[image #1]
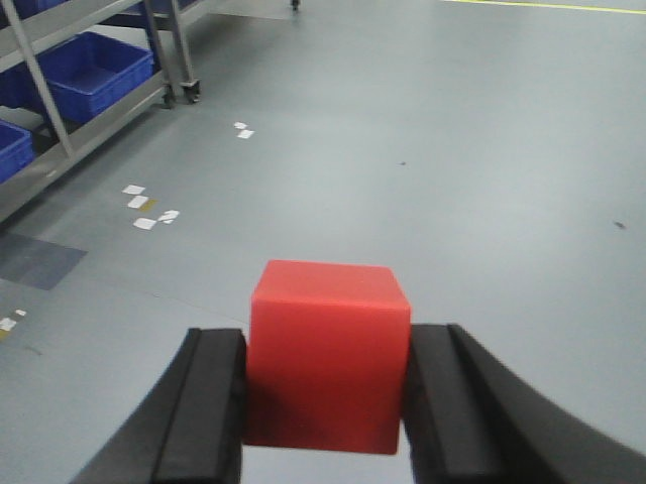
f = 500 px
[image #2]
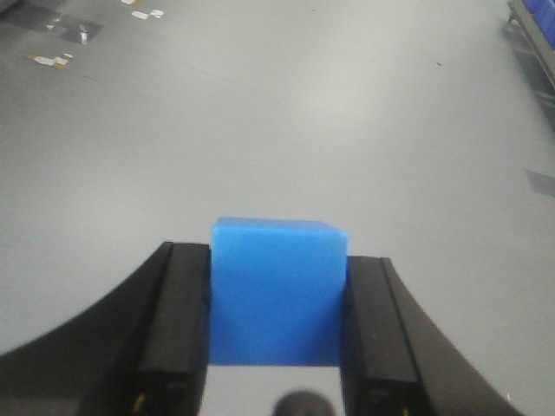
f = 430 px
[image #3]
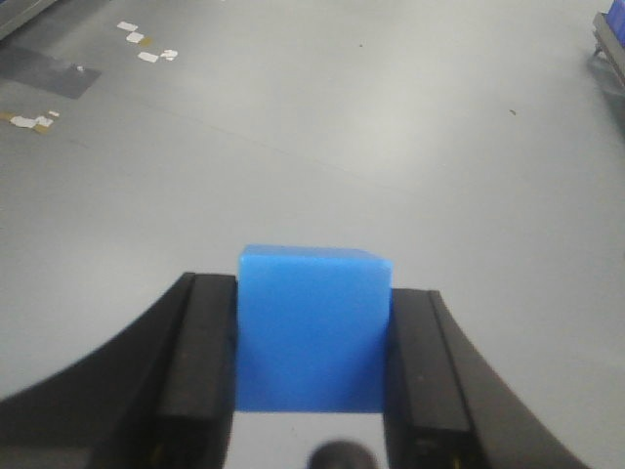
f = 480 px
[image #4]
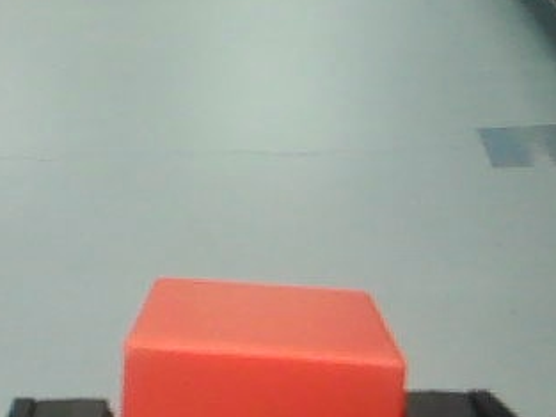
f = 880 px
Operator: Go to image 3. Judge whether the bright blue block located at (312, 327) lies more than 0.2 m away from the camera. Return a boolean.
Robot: false
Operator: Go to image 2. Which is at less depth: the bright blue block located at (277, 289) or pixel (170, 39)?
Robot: That would be the bright blue block located at (277, 289).
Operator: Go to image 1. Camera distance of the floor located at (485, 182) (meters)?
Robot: Maybe 1.70 m.
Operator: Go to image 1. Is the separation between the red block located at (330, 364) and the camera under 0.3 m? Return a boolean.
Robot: true
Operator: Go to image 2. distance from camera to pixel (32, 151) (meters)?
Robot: Roughly 1.34 m from the viewpoint.
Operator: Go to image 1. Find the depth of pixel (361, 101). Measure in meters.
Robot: Pixel (361, 101) sits about 2.22 m away.
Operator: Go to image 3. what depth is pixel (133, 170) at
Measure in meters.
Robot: It's about 1.36 m away.
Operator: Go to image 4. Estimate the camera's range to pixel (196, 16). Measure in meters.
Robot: Around 2.27 m.
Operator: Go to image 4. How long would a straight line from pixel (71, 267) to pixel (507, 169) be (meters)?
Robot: Looks like 0.86 m.
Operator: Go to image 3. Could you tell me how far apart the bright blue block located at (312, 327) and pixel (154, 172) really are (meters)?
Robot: Approximately 1.34 m.
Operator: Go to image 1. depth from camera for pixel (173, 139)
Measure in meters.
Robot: Roughly 2.08 m.
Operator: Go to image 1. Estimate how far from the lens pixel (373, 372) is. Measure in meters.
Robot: Looks like 0.11 m.
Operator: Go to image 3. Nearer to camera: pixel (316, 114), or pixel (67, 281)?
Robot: Pixel (67, 281), it seems.
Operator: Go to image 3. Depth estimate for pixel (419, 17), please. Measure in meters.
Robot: Looks like 2.44 m.
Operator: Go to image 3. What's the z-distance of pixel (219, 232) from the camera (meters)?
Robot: Looks like 1.29 m.
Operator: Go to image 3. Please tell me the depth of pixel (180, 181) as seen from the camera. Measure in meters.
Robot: 1.38 m or so.
